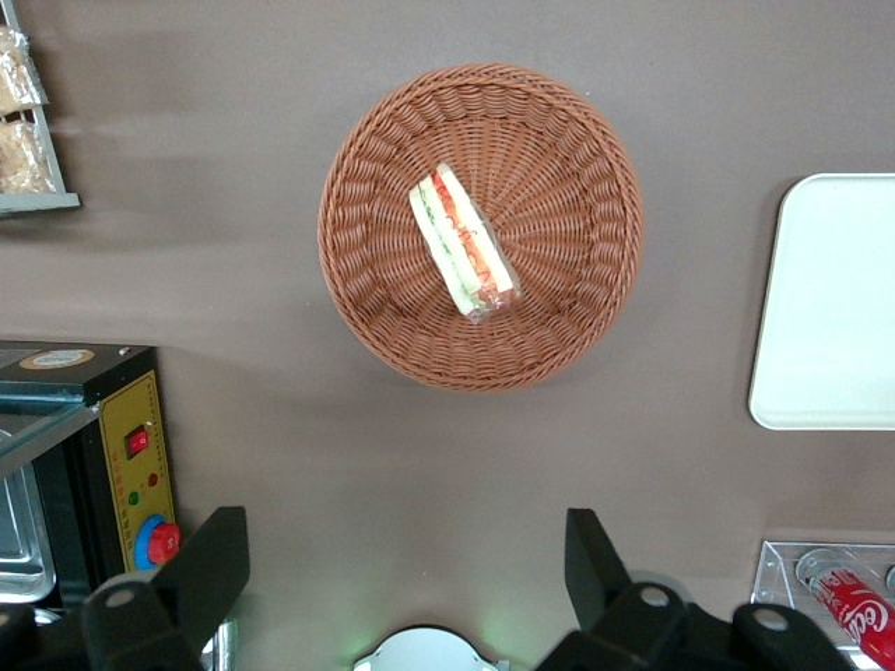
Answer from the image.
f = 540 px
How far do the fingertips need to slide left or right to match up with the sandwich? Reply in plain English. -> To line the gripper up with the sandwich, it needs to move 24 millimetres right.
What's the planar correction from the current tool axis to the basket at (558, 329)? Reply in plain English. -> The sideways and vertical offset from the gripper's axis to the basket is 120 millimetres right and 3 millimetres up.
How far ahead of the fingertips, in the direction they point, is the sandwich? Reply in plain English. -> Looking down the gripper's axis, the fingertips are behind the sandwich by 306 millimetres.
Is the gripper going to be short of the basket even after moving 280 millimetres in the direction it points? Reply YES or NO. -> YES.
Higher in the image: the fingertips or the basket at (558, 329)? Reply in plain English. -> The basket at (558, 329) is higher in the image.
